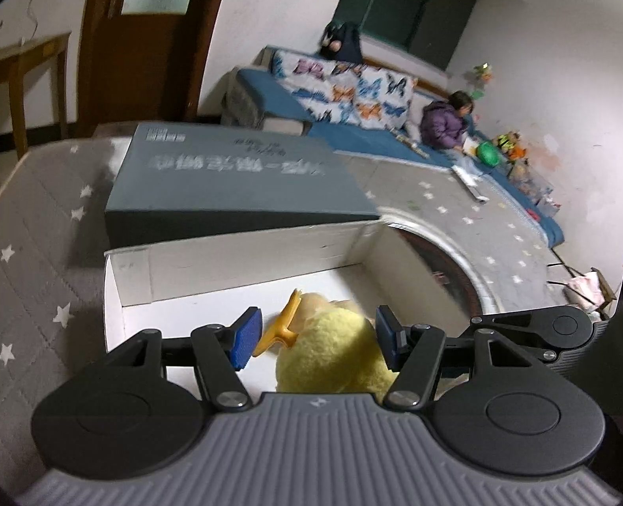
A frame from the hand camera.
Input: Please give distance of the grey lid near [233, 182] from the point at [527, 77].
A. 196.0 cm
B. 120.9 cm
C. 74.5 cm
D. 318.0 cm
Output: D
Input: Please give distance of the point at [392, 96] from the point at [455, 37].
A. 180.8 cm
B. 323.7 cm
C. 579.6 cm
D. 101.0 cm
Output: A
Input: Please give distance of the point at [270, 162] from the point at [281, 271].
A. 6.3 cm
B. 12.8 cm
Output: B
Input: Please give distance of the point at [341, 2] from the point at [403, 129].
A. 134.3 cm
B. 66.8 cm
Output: A
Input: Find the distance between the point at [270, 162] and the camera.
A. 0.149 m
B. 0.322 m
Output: B
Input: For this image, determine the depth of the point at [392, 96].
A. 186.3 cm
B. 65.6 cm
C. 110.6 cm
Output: A
